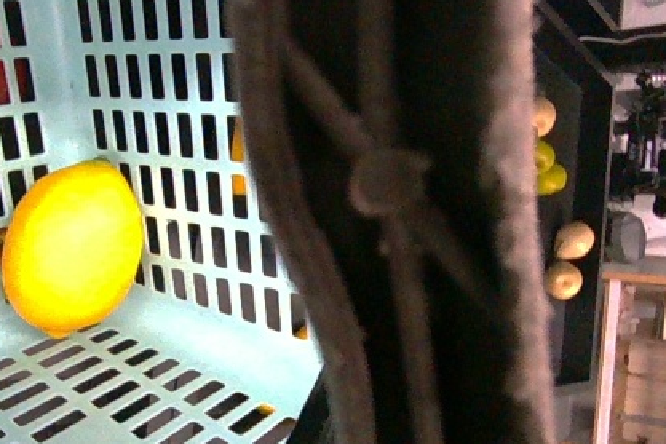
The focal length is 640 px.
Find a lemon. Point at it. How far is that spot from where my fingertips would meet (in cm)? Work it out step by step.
Where the fingertips would meet: at (363, 379), depth ≈ 10.2 cm
Lemon: at (74, 248), depth ≈ 30.9 cm
Forward = object depth - fingertip depth = 30.9 - 10.2 = 20.7 cm
Right of the fingertips ≈ -12.2 cm
Down from the fingertips ≈ -2.0 cm
Total distance = √(forward² + right² + down²) = √(20.7² + (-12.2)² + (-2.0)²) = 24.1 cm
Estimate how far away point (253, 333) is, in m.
0.314
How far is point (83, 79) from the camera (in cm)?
31.6
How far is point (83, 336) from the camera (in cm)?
32.9
